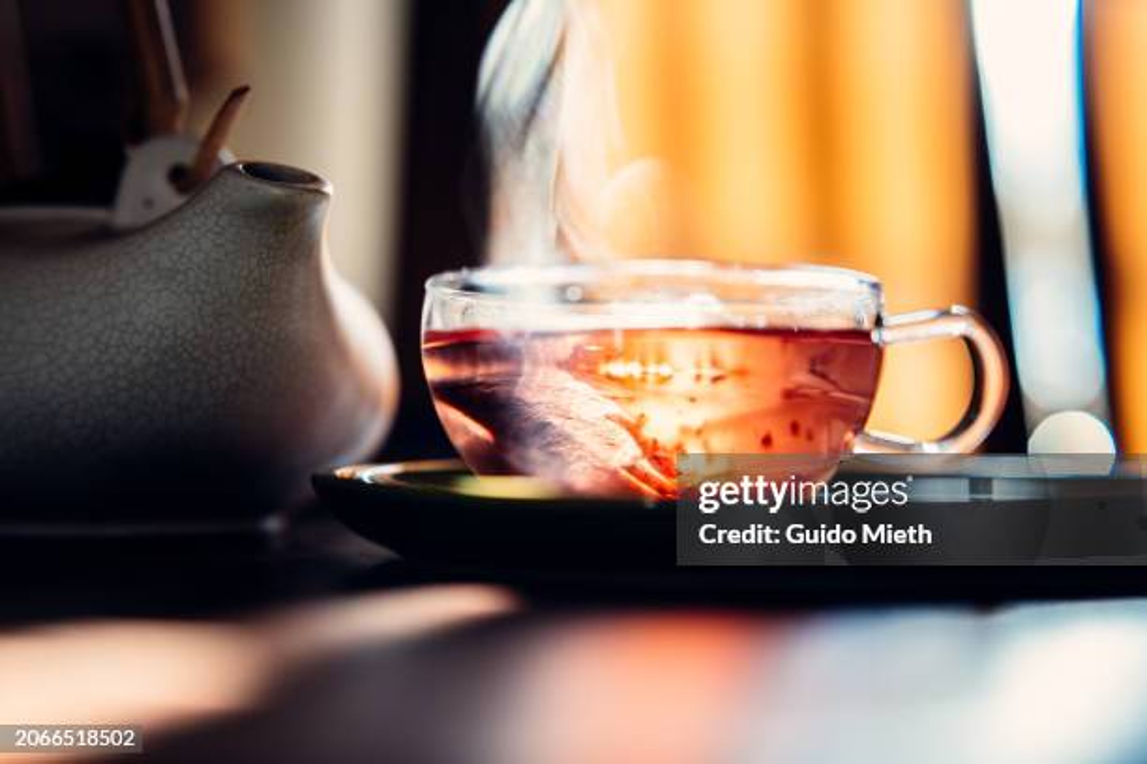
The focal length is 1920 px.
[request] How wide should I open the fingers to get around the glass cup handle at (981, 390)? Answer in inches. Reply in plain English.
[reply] About 1.1in across.
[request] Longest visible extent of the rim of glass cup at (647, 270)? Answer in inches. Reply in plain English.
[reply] I'd guess 3.5in.
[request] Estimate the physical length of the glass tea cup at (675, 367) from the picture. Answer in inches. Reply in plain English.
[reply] My estimate is 4.3in.
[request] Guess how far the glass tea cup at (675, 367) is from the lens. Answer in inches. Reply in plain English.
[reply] I'd estimate 14.0in.
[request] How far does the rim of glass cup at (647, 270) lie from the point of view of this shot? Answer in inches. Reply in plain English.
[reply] That's 14.8in.
